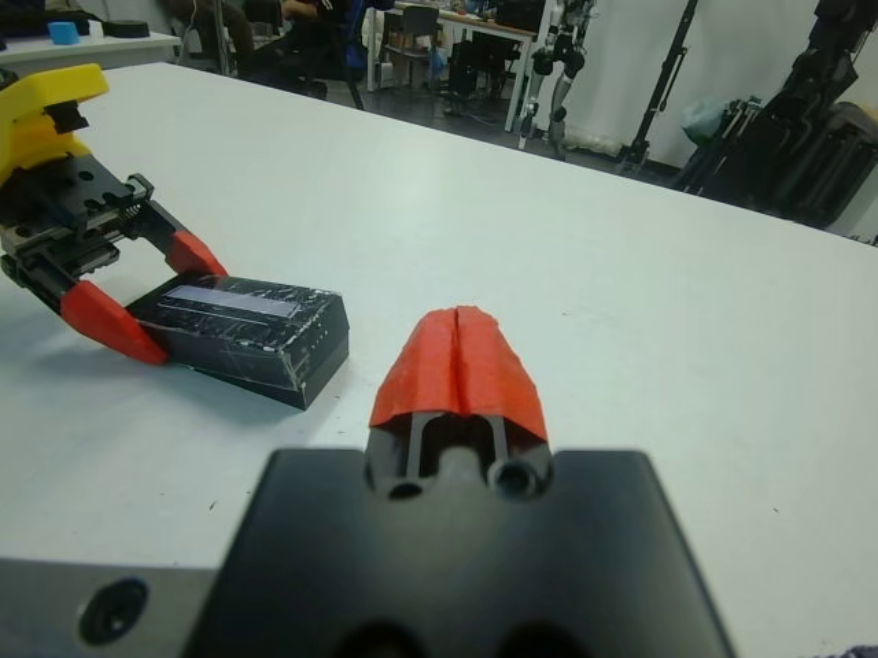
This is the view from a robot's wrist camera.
Width of the box greater than 0.13 m? Answer yes or no.
Answer: no
Please, the length of the box? Report lengths in metres.
Answer: Around 0.113 m, longest side.
